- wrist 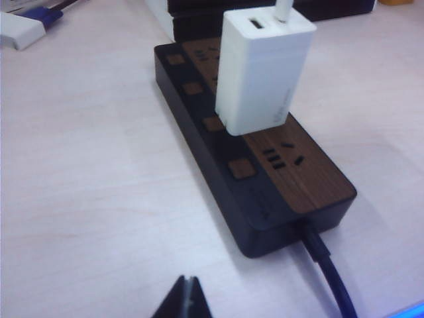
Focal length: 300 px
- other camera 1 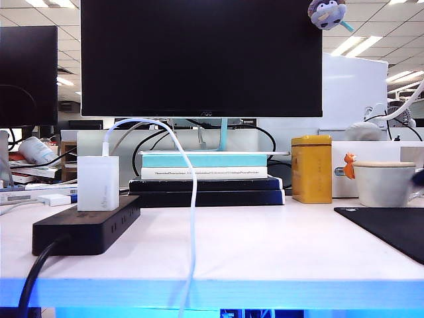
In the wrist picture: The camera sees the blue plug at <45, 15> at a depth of 33 cm.
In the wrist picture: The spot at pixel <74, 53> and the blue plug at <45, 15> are 7 cm apart.
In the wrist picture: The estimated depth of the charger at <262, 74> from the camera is 17 cm.
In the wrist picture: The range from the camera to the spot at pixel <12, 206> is 19 cm.
